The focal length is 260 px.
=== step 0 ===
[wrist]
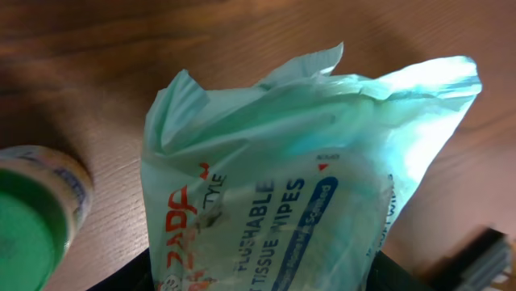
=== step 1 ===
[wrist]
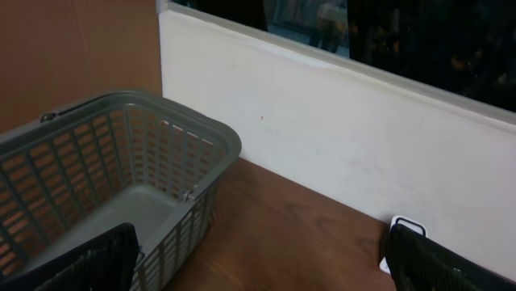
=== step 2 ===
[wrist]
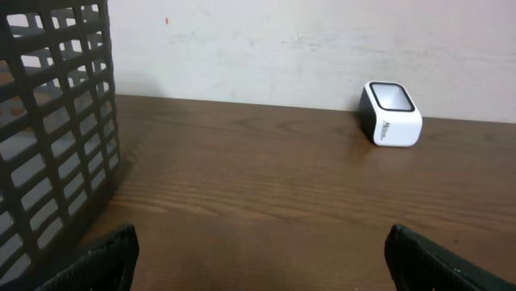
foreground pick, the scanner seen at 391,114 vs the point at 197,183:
the point at 197,183
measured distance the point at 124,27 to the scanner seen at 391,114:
0.548 meters
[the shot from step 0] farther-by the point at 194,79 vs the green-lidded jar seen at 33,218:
0.092 meters
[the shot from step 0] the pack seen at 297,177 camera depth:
0.062 meters
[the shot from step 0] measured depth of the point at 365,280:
0.064 meters
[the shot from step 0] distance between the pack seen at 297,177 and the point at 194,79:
0.163 meters
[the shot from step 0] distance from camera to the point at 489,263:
0.370 meters
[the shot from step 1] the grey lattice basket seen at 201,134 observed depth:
0.494 meters
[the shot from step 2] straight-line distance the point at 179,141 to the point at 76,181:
0.210 meters
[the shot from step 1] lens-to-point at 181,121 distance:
0.502 meters
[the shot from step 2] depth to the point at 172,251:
0.271 meters
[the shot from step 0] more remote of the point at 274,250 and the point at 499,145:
the point at 499,145
